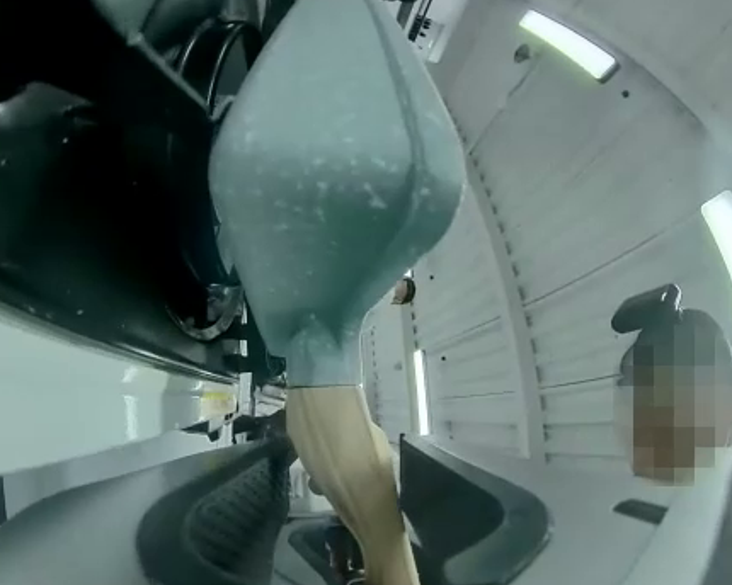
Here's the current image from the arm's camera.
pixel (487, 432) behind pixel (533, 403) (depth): 51 centimeters.
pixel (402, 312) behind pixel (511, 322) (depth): 205 centimeters.
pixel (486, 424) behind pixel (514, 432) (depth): 36 centimeters.
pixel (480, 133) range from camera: 253 centimeters.
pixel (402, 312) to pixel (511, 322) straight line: 214 centimeters.
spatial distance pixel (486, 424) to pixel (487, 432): 9 centimeters.
